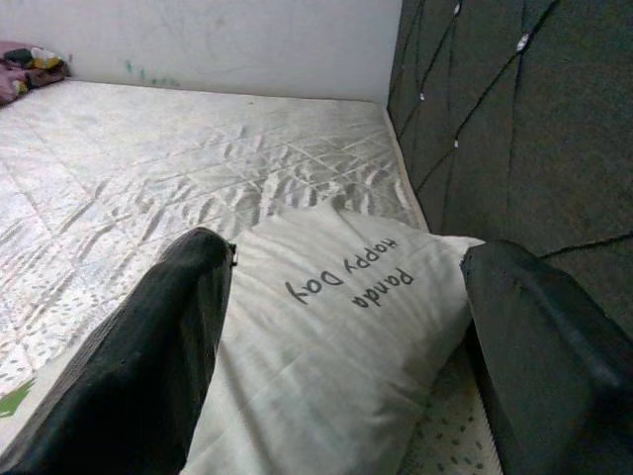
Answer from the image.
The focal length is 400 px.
Point 355,330 is at a depth of 0.365 m.
Looking through the camera, the pillow @ 335,328 is about 0.360 m away.
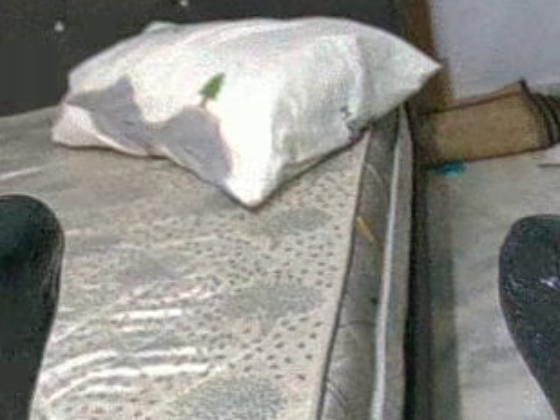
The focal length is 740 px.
Point 521,200 is at a depth of 1.586 m.
Looking through the camera, point 236,158 is about 0.998 m away.
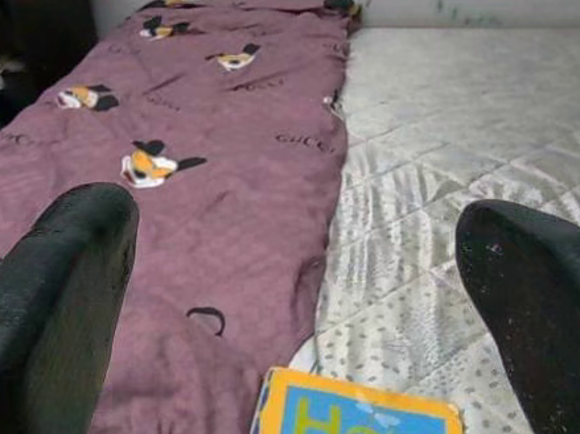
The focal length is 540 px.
Point 447,377 is at a depth of 0.508 m.
Looking through the camera, point 550,98 is about 1.013 m away.
